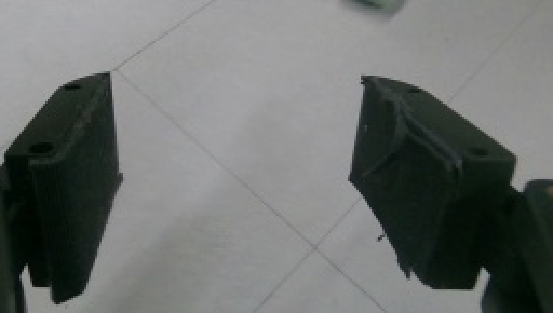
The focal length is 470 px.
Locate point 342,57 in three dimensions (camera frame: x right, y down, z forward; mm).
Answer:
(23, -36, 177)

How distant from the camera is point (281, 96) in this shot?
0.542ft

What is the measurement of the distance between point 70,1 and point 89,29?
0.018 m

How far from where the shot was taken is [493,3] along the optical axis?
201 millimetres

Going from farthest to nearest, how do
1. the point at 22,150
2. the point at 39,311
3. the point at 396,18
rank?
the point at 396,18
the point at 39,311
the point at 22,150

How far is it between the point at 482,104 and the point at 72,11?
0.505 feet

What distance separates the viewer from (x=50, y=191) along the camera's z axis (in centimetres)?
7.1

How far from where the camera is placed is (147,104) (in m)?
0.156

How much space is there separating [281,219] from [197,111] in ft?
0.154

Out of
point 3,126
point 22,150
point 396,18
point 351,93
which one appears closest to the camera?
point 22,150

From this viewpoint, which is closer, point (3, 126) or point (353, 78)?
point (3, 126)

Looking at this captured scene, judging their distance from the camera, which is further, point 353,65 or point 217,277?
point 353,65

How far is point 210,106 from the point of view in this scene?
0.159 meters

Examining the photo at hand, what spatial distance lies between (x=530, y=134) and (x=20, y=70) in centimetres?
17.7

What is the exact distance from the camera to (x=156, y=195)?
0.140 metres

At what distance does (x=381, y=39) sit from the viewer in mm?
183

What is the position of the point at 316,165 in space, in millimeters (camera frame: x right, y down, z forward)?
(12, 3, 153)

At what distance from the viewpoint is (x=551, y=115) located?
0.176 m

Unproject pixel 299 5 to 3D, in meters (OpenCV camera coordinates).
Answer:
(0.008, -0.060, 0.188)

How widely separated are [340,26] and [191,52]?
0.058 m

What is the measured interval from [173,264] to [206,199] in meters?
0.022

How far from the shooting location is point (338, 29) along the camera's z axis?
18.4 centimetres

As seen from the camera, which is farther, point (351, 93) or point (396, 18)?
point (396, 18)
